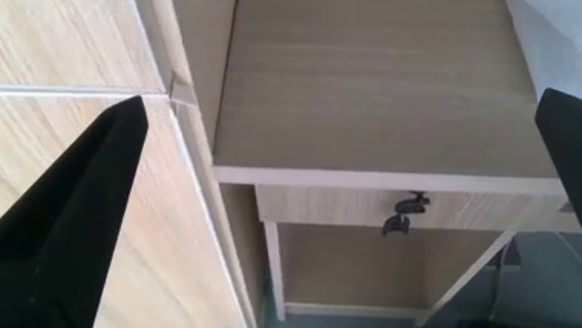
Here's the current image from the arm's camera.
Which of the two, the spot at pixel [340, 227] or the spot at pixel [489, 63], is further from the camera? the spot at pixel [340, 227]
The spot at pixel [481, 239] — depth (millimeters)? 650 millimetres
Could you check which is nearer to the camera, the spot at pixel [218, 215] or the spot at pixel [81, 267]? the spot at pixel [81, 267]
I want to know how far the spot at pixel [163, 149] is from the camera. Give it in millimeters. 352 millimetres
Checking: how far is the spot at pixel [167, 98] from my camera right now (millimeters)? 302 millimetres
